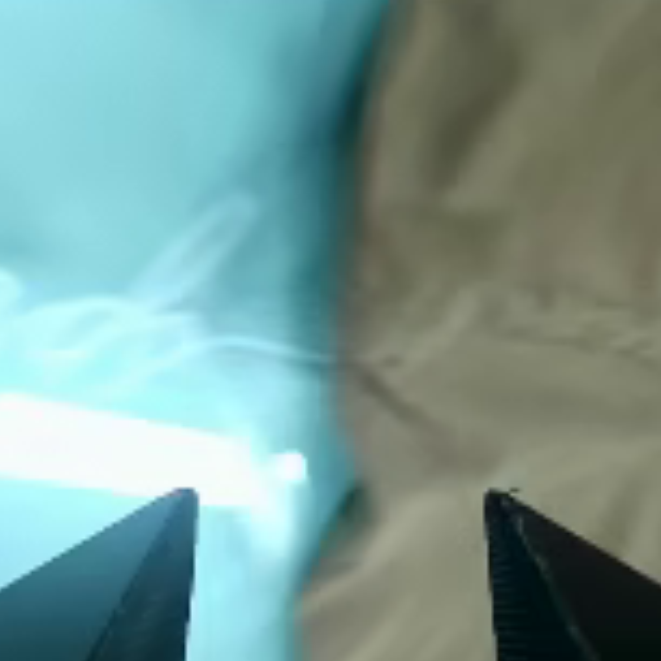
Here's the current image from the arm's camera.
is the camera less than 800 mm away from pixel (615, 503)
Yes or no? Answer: Yes
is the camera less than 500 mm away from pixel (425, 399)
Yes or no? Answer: Yes
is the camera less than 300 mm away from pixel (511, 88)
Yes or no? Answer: Yes
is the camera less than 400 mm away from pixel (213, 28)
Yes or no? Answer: Yes
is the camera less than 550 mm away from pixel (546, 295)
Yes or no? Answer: Yes
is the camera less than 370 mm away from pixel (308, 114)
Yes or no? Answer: Yes
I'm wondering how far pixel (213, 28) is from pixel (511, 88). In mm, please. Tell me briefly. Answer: From pixel (511, 88) to pixel (213, 28) it is 66 mm.
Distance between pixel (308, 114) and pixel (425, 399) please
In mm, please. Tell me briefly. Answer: The direct distance between pixel (308, 114) and pixel (425, 399) works out to 85 mm.
